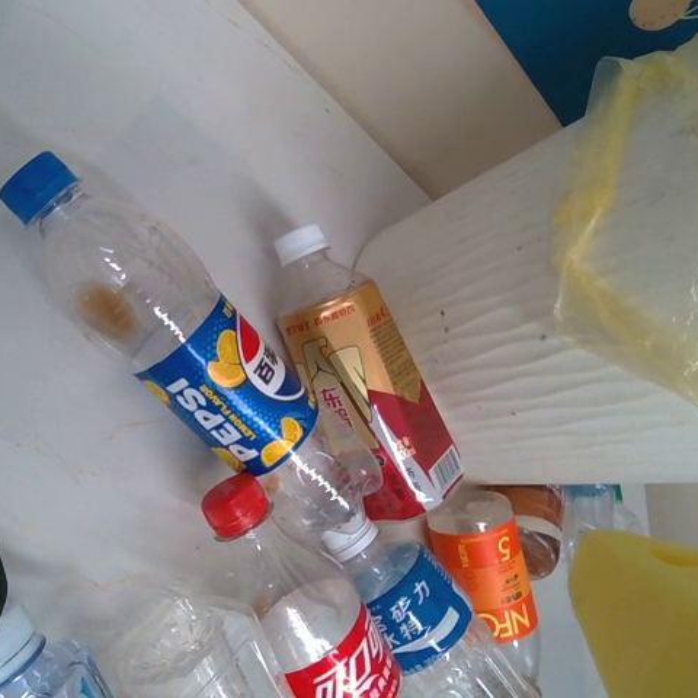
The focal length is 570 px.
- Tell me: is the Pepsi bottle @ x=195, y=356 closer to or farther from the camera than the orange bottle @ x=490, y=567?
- Closer.
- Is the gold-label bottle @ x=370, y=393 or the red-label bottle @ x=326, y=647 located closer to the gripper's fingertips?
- The red-label bottle.
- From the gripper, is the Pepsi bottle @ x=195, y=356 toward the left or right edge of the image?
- Left.
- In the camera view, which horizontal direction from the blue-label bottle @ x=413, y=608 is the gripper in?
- Left.
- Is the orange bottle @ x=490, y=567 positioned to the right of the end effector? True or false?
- True.
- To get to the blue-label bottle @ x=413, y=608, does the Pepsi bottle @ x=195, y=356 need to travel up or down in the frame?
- Down.
